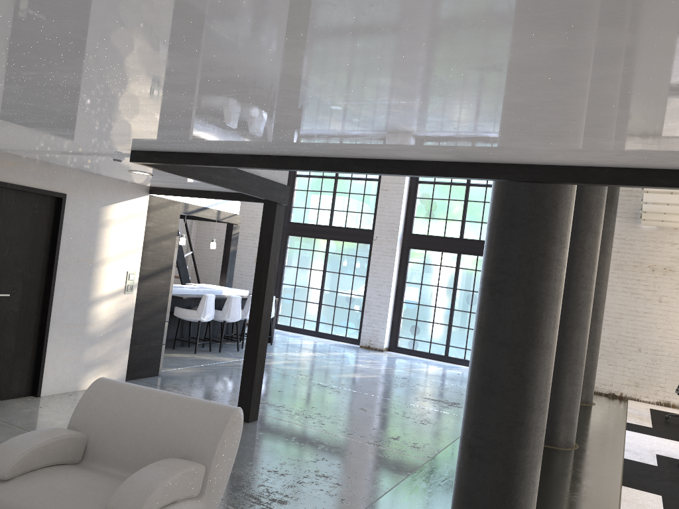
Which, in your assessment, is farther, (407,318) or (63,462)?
(407,318)

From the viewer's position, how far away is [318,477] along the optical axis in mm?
4586

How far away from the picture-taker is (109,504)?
8.70ft

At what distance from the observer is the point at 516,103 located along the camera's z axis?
1.99 meters

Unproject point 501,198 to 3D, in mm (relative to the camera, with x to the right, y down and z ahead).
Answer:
(1035, -416, 3752)

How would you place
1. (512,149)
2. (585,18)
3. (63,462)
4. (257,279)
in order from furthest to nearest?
1. (257,279)
2. (63,462)
3. (512,149)
4. (585,18)

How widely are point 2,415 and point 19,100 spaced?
330cm

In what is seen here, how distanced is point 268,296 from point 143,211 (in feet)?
6.51

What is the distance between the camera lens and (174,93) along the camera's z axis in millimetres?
2440

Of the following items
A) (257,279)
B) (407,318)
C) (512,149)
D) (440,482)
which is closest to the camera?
(512,149)

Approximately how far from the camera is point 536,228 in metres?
3.62

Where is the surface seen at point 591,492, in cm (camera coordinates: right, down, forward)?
(216, 197, 505)

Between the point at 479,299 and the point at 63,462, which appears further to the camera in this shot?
the point at 479,299

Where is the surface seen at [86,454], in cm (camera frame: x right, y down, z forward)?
(-145, 109, 336)

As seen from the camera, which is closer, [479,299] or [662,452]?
[479,299]

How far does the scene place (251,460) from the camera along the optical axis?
476 cm

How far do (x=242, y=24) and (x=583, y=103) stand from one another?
3.61 ft

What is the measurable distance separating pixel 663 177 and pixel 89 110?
2777 millimetres

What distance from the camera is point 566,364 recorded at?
6.37 m

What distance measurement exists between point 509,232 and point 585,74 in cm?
209

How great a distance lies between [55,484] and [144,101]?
1910 mm

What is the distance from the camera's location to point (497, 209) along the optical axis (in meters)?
3.78

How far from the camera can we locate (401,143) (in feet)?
9.27
